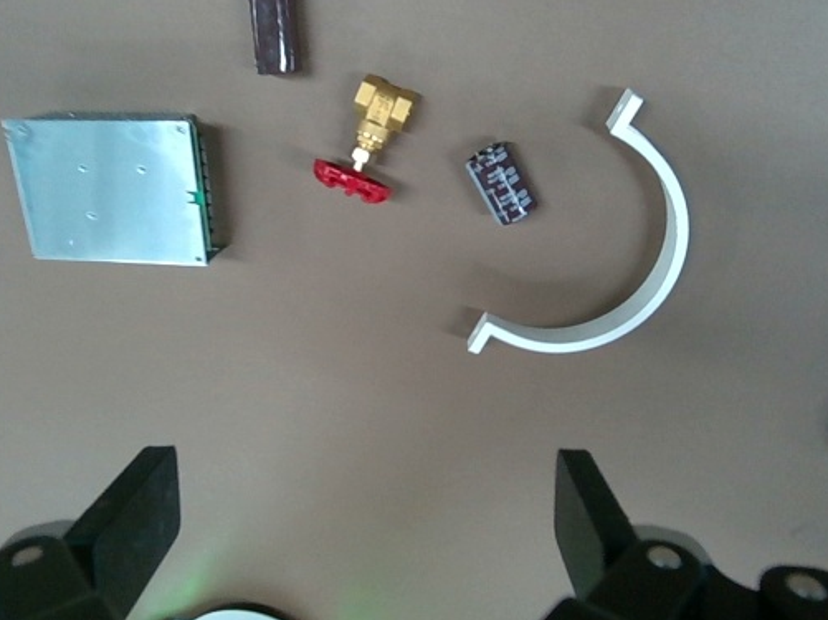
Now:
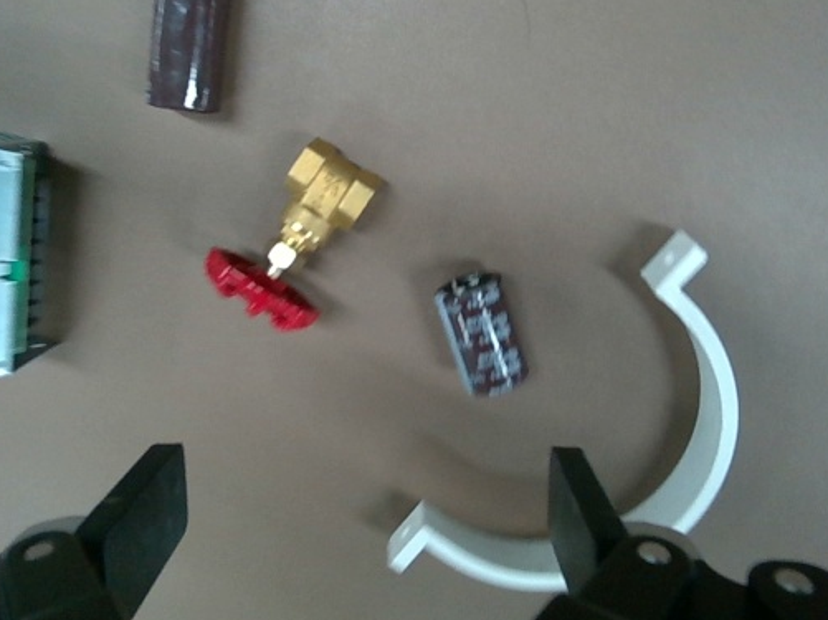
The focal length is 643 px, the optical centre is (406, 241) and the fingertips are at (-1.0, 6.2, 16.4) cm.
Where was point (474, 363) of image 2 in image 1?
[498, 203]
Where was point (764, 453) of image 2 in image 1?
[718, 236]
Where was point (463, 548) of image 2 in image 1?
[517, 334]
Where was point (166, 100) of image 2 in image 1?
[268, 69]
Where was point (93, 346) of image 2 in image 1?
[250, 242]
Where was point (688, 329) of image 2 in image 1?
[640, 154]
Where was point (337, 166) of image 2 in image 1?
[385, 90]
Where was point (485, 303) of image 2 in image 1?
[497, 161]
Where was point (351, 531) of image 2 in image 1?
[441, 339]
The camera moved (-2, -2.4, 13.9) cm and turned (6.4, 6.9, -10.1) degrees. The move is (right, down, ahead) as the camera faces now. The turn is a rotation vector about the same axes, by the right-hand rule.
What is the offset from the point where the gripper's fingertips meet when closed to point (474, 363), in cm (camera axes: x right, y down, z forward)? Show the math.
Match in image 1: (498, 203)
Lens distortion: small
Without the rotation = (498, 203) rotated by (-6.4, -6.9, 10.1) degrees = (419, 284)
Shift in y = 284 - 363 = -79 px
Pixels from centre = 284 - 241 = 43 px
Depth = (focal length × move down - pixels from centre × move ahead) / shift = (643 × (-2.4) - 43 × 13.9) / (-79) = (-1543.2 - 597.7) / (-79) = -2140.9 / (-79) = 27.1 cm
Right of the camera = (x - centre x) × depth / focal length = (474 - 406) × 27.1 / 643 = 2.9 cm
Down from the camera = (y - centre y) × depth / focal length = (363 - 241) × 27.1 / 643 = 5.1 cm
Offset = (right, down, depth) - fingertips = (2.9, 5.1, 27.1) - (-1.0, 6.2, 16.4) = (3.9, -1.1, 10.7) cm
Between the fingers? no
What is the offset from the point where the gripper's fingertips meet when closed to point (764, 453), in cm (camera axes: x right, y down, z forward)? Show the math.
Match in image 1: (718, 236)
Lens distortion: small
Without the rotation = (718, 236) rotated by (-6.4, -6.9, 10.1) degrees = (620, 352)
Shift in x = 620 - 764 = -144 px
Pixels from centre = 620 - 406 = 214 px
Depth = (focal length × move right - pixels from centre × move ahead) / shift = (643 × (-2) - 214 × 13.9) / (-144) = (-1286 - 2974.6) / (-144) = -4260.6 / (-144) = 29.6 cm
Right of the camera ≈ 16.7 cm
Down from the camera ≈ 9.9 cm
Offset = (right, down, depth) - fingertips = (16.7, 9.9, 29.6) - (-1.0, 6.2, 16.4) = (17.7, 3.7, 13.2) cm
Between the fingers? no
